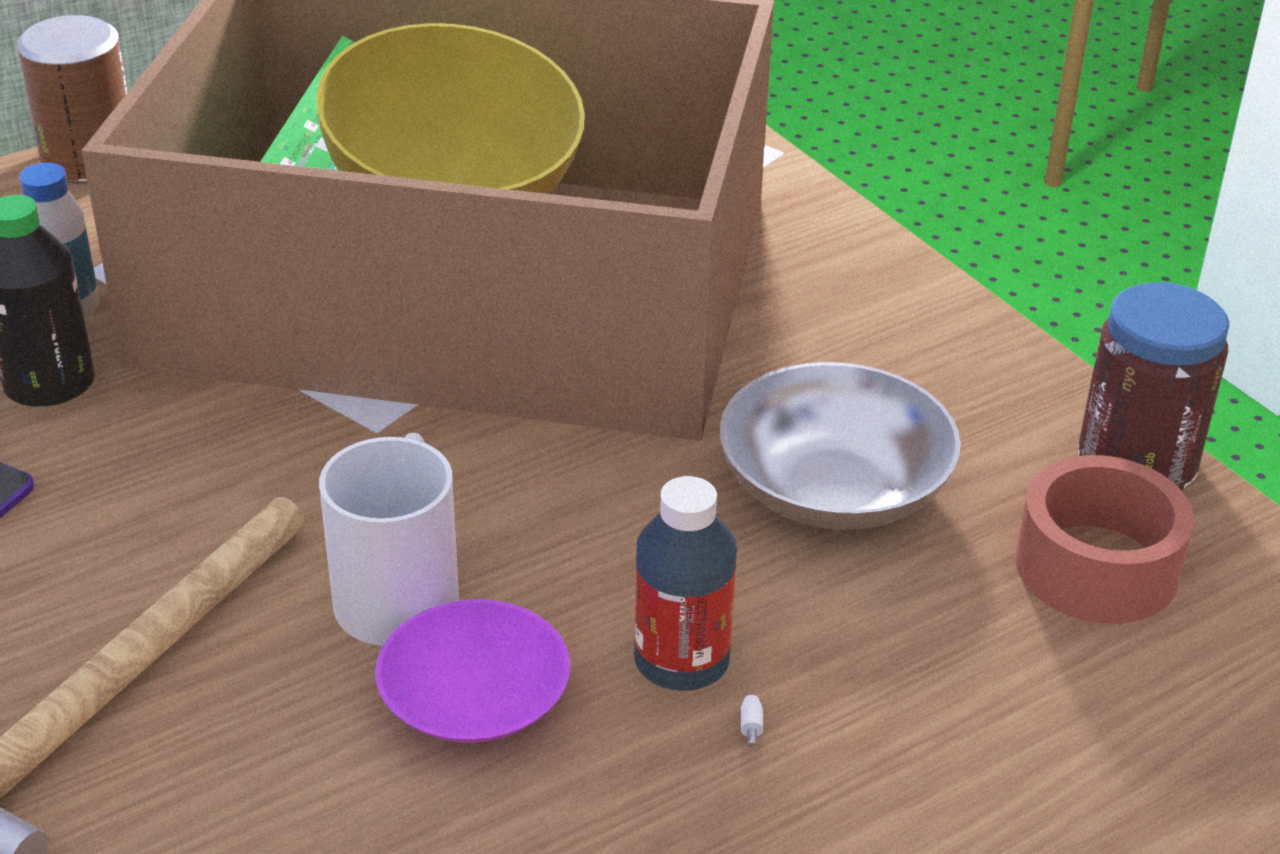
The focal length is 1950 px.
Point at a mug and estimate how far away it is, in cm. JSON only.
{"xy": [388, 551], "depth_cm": 108.0}
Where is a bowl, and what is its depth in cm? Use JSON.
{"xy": [839, 444], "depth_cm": 127.1}
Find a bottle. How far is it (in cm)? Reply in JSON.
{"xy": [684, 589], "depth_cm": 105.3}
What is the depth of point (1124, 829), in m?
1.03
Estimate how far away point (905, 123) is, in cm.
325.3
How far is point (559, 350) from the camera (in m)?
1.25
